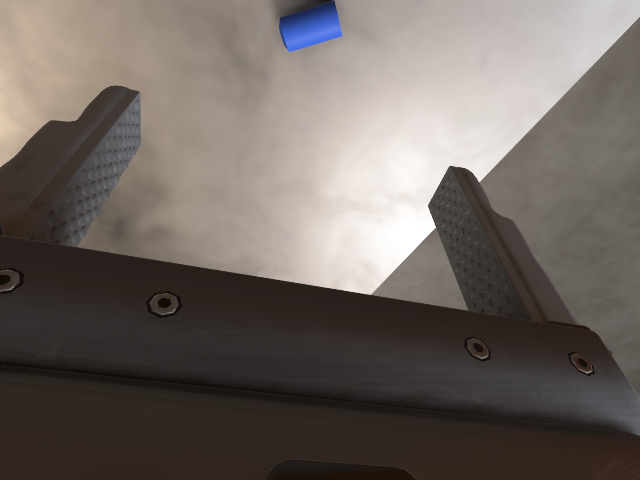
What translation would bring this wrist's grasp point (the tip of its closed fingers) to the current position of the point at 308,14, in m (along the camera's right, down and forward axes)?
(0.000, -0.102, 0.092)

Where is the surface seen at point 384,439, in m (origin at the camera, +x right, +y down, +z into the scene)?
(0.008, 0.025, 0.051)

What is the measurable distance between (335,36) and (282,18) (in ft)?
0.109

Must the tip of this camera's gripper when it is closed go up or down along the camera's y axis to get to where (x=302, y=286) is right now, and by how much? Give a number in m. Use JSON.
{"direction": "down", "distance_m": 0.039}

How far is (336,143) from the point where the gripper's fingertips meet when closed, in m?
0.171

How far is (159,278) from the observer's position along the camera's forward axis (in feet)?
0.202

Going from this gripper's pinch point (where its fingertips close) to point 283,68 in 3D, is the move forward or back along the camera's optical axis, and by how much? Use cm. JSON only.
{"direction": "forward", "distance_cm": 12.7}

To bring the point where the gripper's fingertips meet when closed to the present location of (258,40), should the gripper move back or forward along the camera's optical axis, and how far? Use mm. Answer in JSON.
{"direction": "forward", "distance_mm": 115}

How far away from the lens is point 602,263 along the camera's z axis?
1564mm

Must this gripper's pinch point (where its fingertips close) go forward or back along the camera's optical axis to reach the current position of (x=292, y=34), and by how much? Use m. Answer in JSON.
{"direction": "forward", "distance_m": 0.095}

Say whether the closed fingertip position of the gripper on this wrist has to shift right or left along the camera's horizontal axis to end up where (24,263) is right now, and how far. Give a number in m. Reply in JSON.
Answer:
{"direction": "left", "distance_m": 0.034}

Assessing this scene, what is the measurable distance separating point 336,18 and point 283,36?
33mm

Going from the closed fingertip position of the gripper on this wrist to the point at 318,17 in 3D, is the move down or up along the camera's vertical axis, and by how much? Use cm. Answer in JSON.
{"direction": "up", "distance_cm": 10.0}

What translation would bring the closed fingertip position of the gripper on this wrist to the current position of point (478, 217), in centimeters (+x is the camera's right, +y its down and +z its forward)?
(5.7, 2.4, -2.0)

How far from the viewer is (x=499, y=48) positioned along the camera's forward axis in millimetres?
273

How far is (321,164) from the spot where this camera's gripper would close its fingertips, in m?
0.179

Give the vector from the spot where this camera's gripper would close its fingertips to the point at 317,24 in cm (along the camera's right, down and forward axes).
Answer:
(0.6, -9.6, 9.2)

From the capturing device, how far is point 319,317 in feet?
0.211

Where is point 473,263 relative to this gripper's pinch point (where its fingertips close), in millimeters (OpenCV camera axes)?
(55, 38, -22)

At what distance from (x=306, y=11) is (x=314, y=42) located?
1.7 cm
